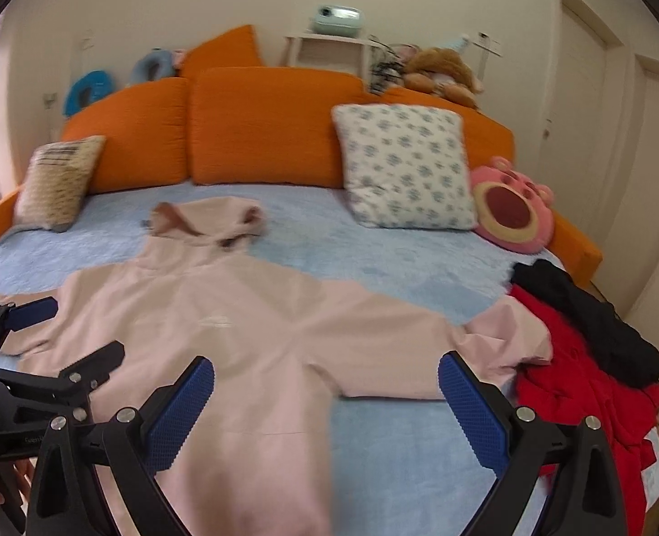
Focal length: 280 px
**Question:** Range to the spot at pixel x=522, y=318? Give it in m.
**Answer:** Its depth is about 0.322 metres.

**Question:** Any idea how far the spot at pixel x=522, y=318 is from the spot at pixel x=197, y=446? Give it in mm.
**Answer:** approx 449 millimetres

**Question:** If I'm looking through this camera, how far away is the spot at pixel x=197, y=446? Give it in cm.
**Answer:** I'd say 24.3 centimetres.

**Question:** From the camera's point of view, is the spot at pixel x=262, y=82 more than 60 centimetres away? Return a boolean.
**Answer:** True

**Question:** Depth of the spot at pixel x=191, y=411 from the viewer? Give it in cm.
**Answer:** That's 8.6 centimetres.

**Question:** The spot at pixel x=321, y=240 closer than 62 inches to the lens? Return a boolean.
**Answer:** True

